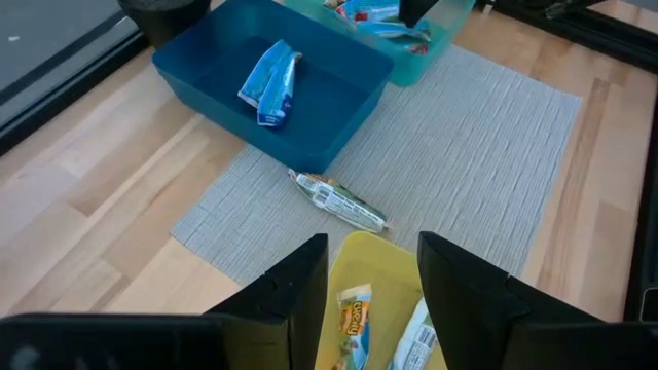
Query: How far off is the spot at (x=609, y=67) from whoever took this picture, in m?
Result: Its depth is about 0.55 meters.
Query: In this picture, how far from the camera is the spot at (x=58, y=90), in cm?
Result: Roughly 44 centimeters.
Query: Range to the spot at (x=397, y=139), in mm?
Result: 454 millimeters or so.
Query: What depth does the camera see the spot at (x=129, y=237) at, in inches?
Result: Its depth is about 15 inches.
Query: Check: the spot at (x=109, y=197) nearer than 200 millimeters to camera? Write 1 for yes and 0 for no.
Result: 0
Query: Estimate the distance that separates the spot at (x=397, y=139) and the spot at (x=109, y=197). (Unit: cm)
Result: Roughly 37 centimeters.
